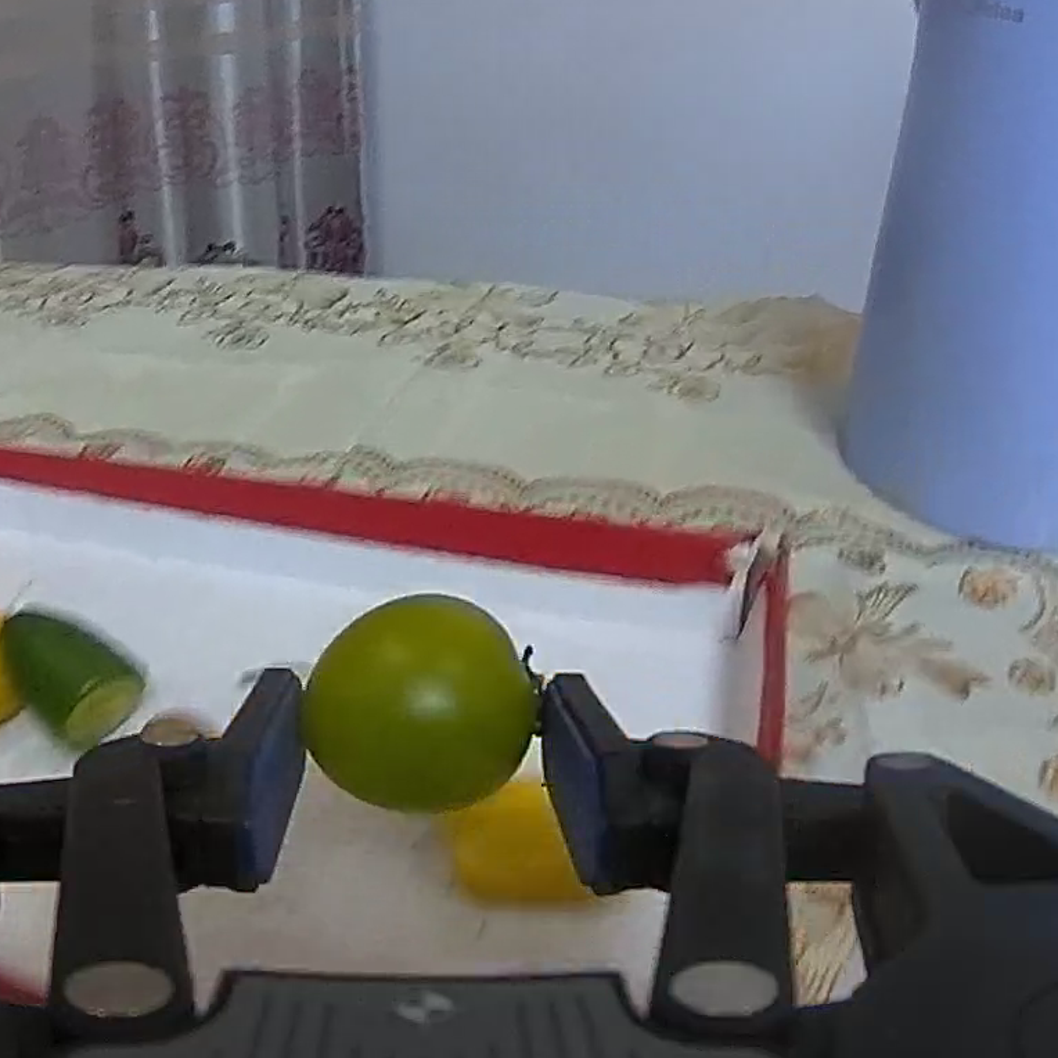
Horizontally in the camera view, the space between the round green fruit @ (x=418, y=711) and the blue kettle lies on which side of the blue kettle, right or left? -> left
If the gripper drifted off the blue kettle and ended up over the round green fruit @ (x=418, y=711), which way did it drift, right or left? -> left
If a sonar at the camera pinged, whose echo would come back first, the blue kettle or the round green fruit @ (x=418, y=711)? -> the round green fruit
If you cropped rows off the top of the photo one at a time, which of the round green fruit @ (x=418, y=711) or the blue kettle would disappear first? -> the blue kettle
